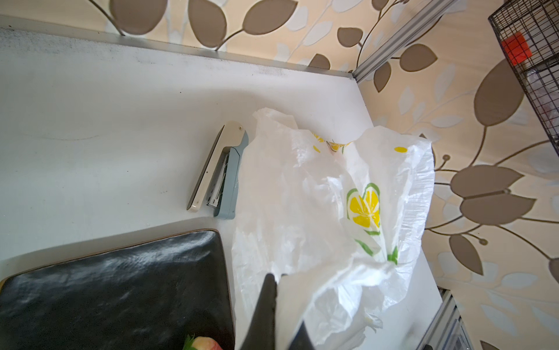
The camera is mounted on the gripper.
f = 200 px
Which one is more distant from the lens: the surface at <161, 221> or the surface at <302, 66>?
The surface at <302, 66>

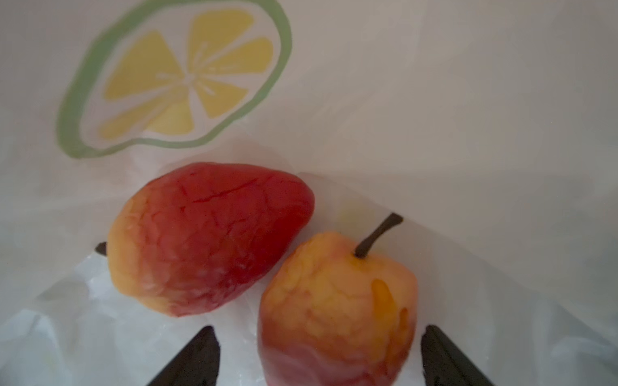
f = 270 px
Which one is more distant from the lens: the surface at <211, 245> or the surface at <530, 100>?
The surface at <530, 100>

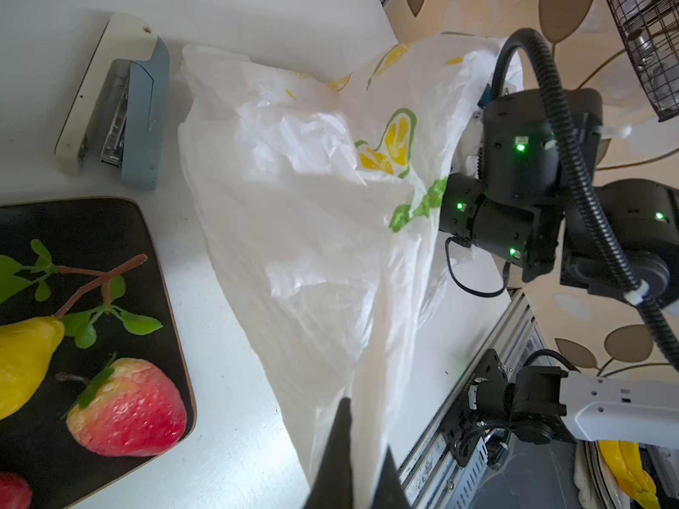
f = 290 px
Which one is more distant from the lens: the surface at <109, 364> or the surface at <601, 229>?
The surface at <109, 364>

